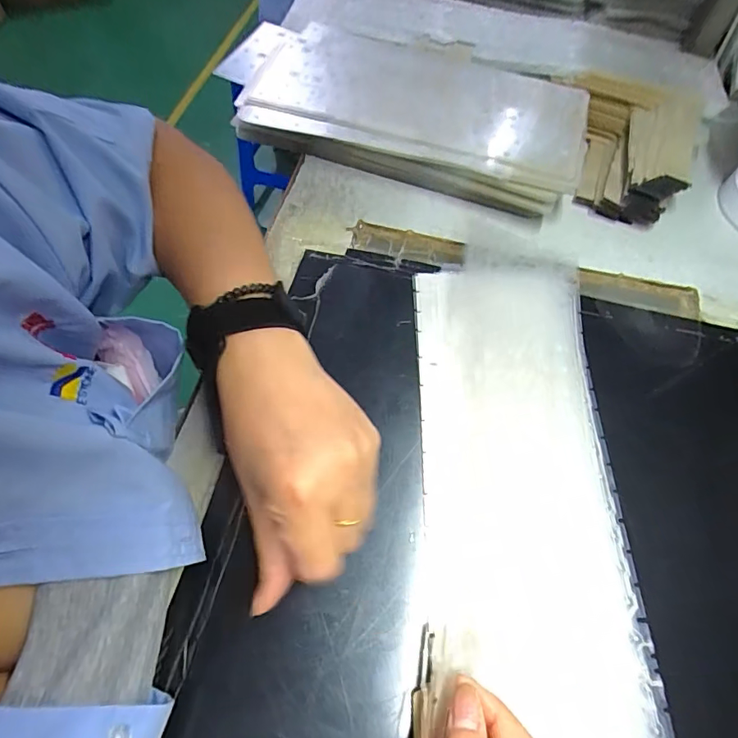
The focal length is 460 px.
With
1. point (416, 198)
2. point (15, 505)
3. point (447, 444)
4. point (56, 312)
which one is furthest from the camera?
point (416, 198)

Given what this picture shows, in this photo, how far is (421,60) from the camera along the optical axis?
449 millimetres

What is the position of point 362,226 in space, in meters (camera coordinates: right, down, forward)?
(-0.006, -0.130, 0.420)

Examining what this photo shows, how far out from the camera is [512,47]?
48.0 centimetres

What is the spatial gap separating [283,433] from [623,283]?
34.5 centimetres

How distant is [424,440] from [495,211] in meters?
0.235

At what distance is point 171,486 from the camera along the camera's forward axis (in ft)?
0.808

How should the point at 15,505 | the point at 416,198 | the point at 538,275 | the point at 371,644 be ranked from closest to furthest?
1. the point at 15,505
2. the point at 371,644
3. the point at 538,275
4. the point at 416,198

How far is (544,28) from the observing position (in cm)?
50.9

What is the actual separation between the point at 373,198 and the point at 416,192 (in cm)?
4.3

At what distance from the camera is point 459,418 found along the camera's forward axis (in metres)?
0.332

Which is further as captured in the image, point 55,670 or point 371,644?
point 371,644

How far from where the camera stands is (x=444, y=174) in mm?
413

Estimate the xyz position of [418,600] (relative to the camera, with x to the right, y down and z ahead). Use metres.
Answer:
(0.030, 0.140, 0.277)

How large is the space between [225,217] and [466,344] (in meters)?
0.195

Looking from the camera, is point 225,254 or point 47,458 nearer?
point 47,458

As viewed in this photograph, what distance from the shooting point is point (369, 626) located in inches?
10.65

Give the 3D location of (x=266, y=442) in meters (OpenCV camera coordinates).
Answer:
(-0.045, 0.032, 0.202)

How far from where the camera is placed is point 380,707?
25.3cm

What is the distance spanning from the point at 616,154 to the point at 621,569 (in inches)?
14.54

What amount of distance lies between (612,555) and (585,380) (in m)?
0.125

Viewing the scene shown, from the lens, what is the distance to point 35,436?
0.193m

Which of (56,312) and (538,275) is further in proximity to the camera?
(538,275)
